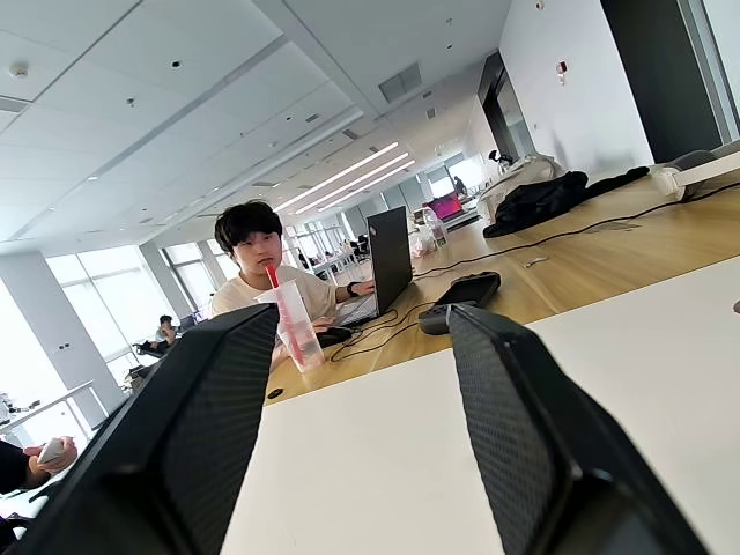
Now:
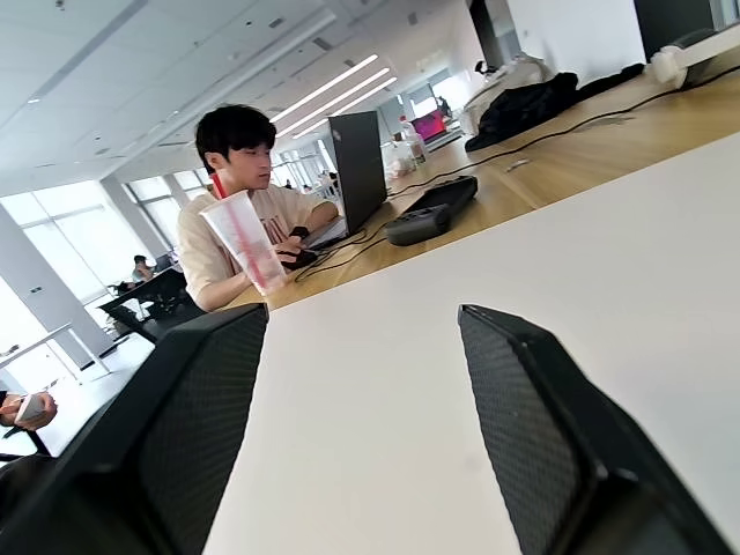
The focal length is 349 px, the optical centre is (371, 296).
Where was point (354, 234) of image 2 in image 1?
[384, 314]
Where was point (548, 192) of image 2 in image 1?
[566, 295]
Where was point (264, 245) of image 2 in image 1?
[305, 326]
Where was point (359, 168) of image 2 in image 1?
[389, 255]
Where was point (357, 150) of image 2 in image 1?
[388, 241]
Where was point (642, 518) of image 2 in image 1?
on the gripper
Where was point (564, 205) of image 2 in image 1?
[583, 313]
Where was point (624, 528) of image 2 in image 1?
on the gripper
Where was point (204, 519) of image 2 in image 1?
on the gripper
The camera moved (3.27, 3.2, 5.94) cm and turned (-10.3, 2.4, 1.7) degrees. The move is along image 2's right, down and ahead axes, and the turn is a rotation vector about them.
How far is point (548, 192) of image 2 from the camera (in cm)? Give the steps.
Same point in image 1: (566, 295)
Lens distortion: small
Without the rotation = (566, 295) rotated by (10.3, -2.4, -1.7) degrees = (549, 227)
Shift in y = 227 − 192 = 35 px
Pixels from centre = 227 − 296 = -69 px
Depth = (focal length × move down − pixels from centre × move ahead) ÷ shift = (349 × 3.2 − (-69) × 5.94) ÷ 35 = (1116.8 − (-409.86)) ÷ 35 = 1526.66 ÷ 35 = 43.6 cm
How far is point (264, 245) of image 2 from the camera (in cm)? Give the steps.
Same point in image 1: (305, 326)
Lens distortion: small
Without the rotation = (305, 326) rotated by (10.3, -2.4, -1.7) degrees = (290, 265)
Shift in x = 290 − 264 = 26 px
Pixels from centre = 290 − 371 = -81 px
Depth = (focal length × move right − pixels from centre × move ahead) ÷ shift = (349 × 3.27 − (-81) × 5.94) ÷ 26 = (1141.23 − (-481.14)) ÷ 26 = 1622.37 ÷ 26 = 62.4 cm
